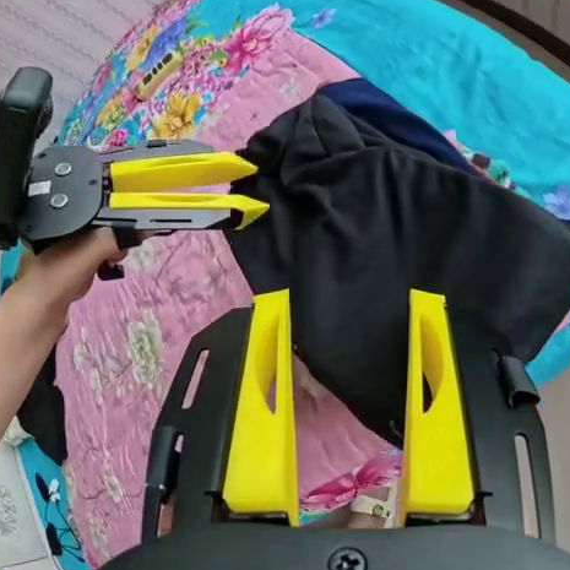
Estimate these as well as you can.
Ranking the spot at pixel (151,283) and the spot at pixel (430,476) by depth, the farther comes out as the spot at pixel (151,283).
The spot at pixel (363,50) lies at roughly 61.0cm from the camera.
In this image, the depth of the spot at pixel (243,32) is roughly 83.8cm.
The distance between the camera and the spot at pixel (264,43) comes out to 77.7cm.
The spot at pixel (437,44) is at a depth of 52.5cm.
